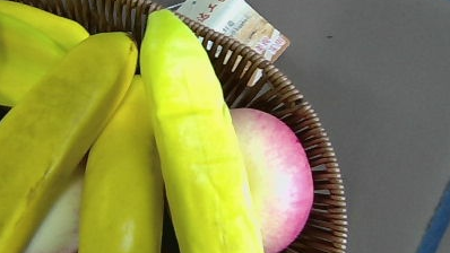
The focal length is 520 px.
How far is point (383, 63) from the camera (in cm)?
33.5
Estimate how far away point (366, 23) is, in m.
0.340
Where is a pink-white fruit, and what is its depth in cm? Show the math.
Location: (276, 157)
Edges: (263, 112), (294, 239)
Size in pixels = √((294 - 263)² + (239 - 112)²) = 131 px
Physical size ≈ 6.7 cm
Depth = focal length × physical size / size in pixels = 520 × 6.7 / 131 = 26.6 cm
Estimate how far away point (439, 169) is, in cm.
32.3
